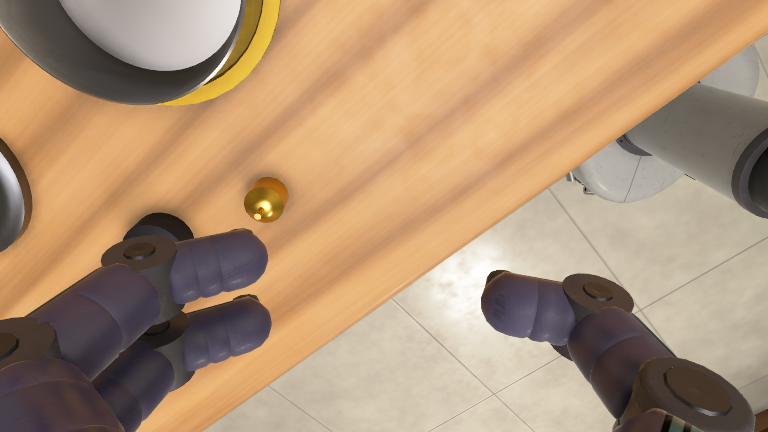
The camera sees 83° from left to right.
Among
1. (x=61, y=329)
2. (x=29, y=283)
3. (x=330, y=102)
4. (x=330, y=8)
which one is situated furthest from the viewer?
(x=29, y=283)

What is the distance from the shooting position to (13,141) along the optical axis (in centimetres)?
32.7

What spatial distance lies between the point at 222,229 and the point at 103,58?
146 millimetres

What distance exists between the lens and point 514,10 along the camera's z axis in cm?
29.2

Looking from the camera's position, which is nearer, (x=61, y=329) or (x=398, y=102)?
(x=61, y=329)

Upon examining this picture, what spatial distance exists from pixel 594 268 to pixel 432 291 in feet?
1.72

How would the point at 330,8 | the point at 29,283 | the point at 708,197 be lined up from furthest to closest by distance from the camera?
the point at 708,197 → the point at 29,283 → the point at 330,8

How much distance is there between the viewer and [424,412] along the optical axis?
1.69 metres

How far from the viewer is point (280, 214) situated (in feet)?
1.09

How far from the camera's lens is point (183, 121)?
0.32 m

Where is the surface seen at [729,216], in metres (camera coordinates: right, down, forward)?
(1.048, 0.002, 1.326)

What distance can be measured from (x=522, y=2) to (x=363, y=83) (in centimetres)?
11.8

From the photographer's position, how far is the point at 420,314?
1477 mm

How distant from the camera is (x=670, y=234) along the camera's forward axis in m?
1.35

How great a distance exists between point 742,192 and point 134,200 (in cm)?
76.3

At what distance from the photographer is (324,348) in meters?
1.54

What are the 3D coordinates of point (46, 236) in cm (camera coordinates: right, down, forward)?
(-28.0, 1.7, 36.3)

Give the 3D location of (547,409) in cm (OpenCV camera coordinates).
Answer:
(63.3, 74.9, 169.3)

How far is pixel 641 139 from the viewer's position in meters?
0.86

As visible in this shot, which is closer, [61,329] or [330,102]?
[61,329]

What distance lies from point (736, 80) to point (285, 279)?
100.9 cm

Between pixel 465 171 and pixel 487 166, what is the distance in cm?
1.7

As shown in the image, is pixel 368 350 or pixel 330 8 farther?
pixel 368 350
